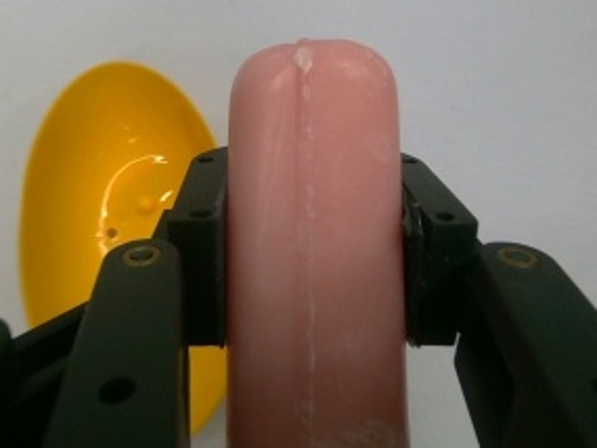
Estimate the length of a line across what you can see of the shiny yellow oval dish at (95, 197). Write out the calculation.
Actual size ≈ 8.4 cm
Edges: (22, 281), (165, 80)
Apparent size = √((165 - 22)² + (281 - 80)²) = 247 px
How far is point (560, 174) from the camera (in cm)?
21.6
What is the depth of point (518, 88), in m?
0.23
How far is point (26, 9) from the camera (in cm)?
22.7
